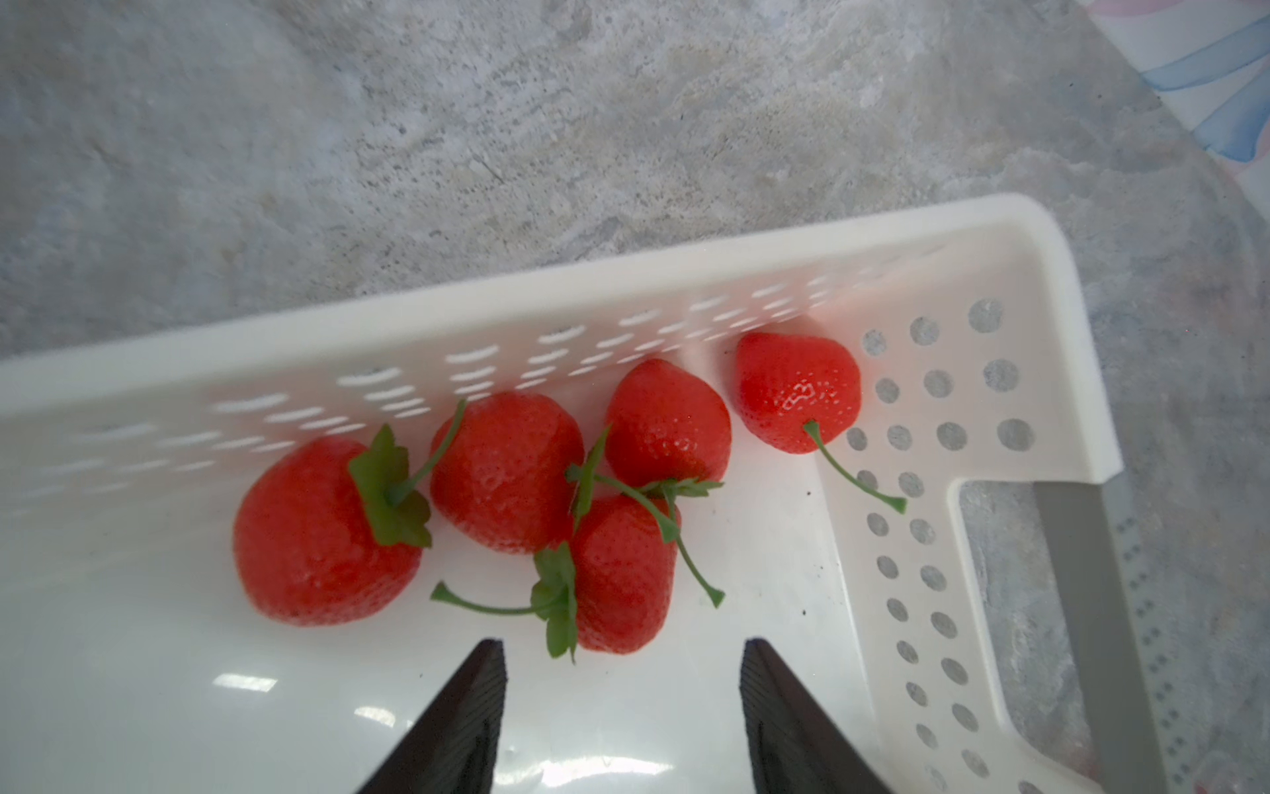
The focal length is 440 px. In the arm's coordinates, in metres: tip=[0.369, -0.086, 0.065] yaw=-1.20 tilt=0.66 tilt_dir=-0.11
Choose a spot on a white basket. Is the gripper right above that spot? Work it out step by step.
White basket: at (161, 693)
Spot straight below the gripper: (602, 627)
Offset right in the picture ≈ -0.102 m
Offset up in the picture ≈ -0.015 m
Picture right, in the arm's axes = (cos(yaw), sin(yaw)) = (cos(-1.20), sin(-1.20)) = (0.362, -0.932)
Picture up, in the arm's axes = (-sin(yaw), cos(yaw)) = (0.932, 0.362)
Move = offset right × picture right + offset up × picture up = -0.102 × (0.362, -0.932) + (-0.015) × (0.932, 0.362) = (-0.051, 0.090) m
Target = tip + move = (0.369, -0.086) + (-0.051, 0.090) = (0.318, 0.004) m
Distance to move = √((-0.051)² + 0.090²) = 0.103 m
Lined up (within 0.02 m)? 0.103 ≥ 0.02, so no
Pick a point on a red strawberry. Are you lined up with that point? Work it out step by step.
Red strawberry: at (667, 420)
Spot straight below the gripper: (602, 627)
Offset right in the picture ≈ 0.018 m
Offset up in the picture ≈ 0.049 m
Picture right, in the arm's axes = (cos(yaw), sin(yaw)) = (cos(-1.20), sin(-1.20)) = (0.362, -0.932)
Picture up, in the arm's axes = (-sin(yaw), cos(yaw)) = (0.932, 0.362)
Move = offset right × picture right + offset up × picture up = 0.018 × (0.362, -0.932) + 0.049 × (0.932, 0.362) = (0.052, 0.001) m
Target = tip + move = (0.369, -0.086) + (0.052, 0.001) = (0.421, -0.085) m
Distance to move = √(0.052² + 0.001²) = 0.052 m
Lined up (within 0.02 m)? 0.052 ≥ 0.02, so no
